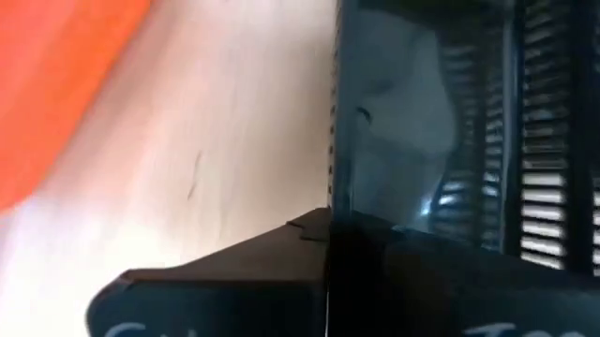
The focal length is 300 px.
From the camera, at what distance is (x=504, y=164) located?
0.499ft

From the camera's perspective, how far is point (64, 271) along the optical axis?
0.432ft

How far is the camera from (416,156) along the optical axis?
0.149m

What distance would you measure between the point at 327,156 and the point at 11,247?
0.142 meters

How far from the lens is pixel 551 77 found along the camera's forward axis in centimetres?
14.4

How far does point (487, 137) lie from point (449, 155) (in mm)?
22

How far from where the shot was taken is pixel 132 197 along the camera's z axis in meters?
0.134

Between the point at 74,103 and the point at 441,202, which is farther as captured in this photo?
the point at 441,202

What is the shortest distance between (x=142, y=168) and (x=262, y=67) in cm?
7.0

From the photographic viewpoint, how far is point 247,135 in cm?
14.0

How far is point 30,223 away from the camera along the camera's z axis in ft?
0.422

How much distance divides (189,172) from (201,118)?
2.5cm

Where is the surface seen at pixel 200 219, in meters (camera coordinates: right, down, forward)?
(-0.047, 0.022, 0.139)

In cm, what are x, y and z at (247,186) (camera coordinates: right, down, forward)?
(-2.5, 0.7, 14.1)

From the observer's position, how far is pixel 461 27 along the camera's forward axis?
0.494 feet

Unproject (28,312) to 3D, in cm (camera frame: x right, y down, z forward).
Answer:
(-11.9, 6.1, 13.0)

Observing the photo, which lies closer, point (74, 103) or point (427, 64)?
point (74, 103)

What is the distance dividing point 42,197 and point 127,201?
0.112 ft

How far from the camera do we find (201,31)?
0.438ft
